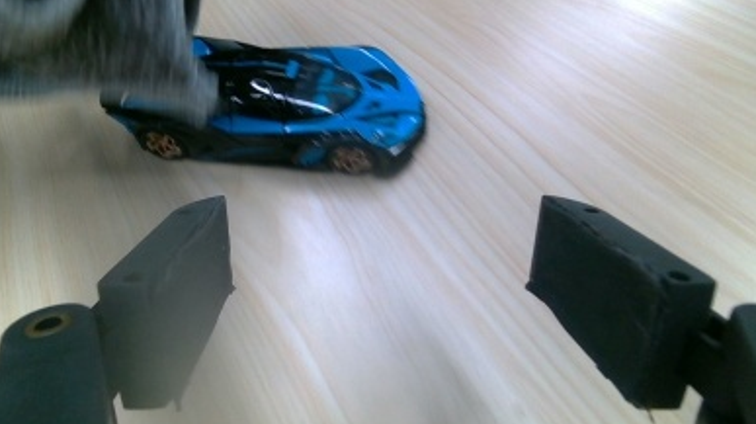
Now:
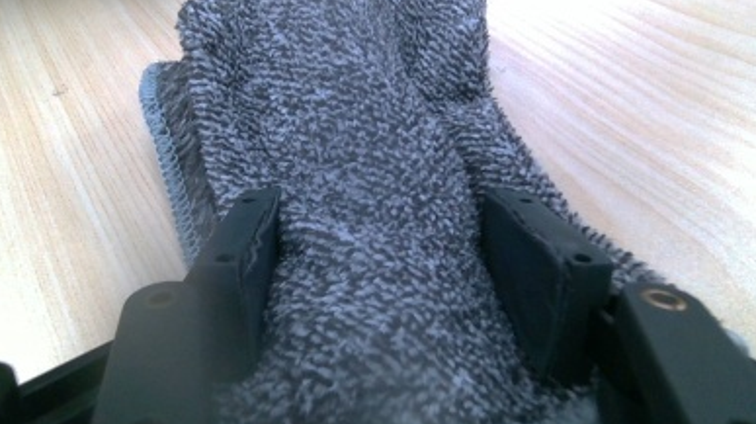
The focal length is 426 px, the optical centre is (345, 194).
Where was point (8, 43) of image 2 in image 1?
[12, 281]
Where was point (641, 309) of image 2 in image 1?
on the gripper
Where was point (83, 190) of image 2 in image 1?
out of view
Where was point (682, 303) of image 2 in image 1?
on the gripper
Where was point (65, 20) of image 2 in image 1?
[71, 253]
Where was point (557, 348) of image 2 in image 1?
on the gripper
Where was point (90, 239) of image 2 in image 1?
out of view
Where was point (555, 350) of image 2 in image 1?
on the gripper
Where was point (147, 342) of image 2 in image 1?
on the gripper
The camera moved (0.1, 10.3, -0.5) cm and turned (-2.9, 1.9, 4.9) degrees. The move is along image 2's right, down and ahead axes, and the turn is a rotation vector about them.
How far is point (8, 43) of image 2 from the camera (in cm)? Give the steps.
Same point in image 1: (12, 281)
Lens distortion: small
With the camera's turn undone = (12, 281) rotated by (2.9, -1.9, -4.9) degrees = (0, 290)
Disparity in y = 290 - 43 = 247 px
Pixels from centre = 290 - 194 = 96 px
Depth = (focal length × move down - pixels from centre × move ahead) / disparity = (426 × 10.3 - 96 × (-0.5)) / 247 = (4387.8 - (-48)) / 247 = 4435.8 / 247 = 18.0 cm
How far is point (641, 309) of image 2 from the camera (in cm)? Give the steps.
Same point in image 1: it moves with the camera, so can't triangulate
Depth ≈ 6.0 cm
